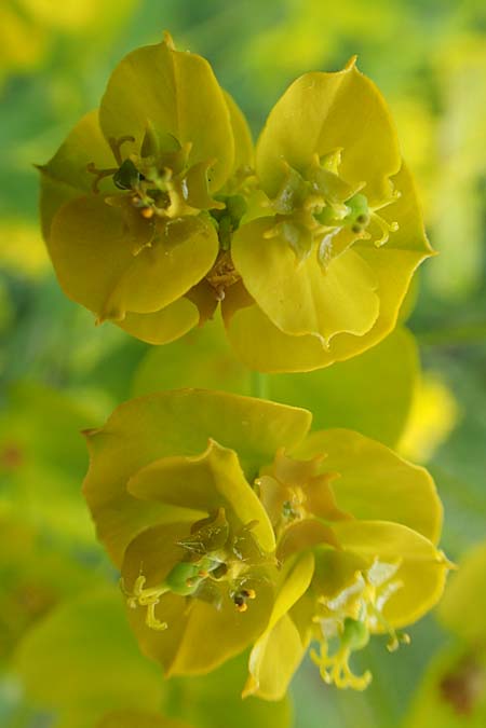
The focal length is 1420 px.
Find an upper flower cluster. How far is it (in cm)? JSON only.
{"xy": [235, 214], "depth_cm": 8.4}
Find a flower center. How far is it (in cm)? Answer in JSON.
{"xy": [326, 211], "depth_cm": 8.1}
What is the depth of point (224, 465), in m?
0.08
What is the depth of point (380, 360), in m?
0.09
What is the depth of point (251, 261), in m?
0.08
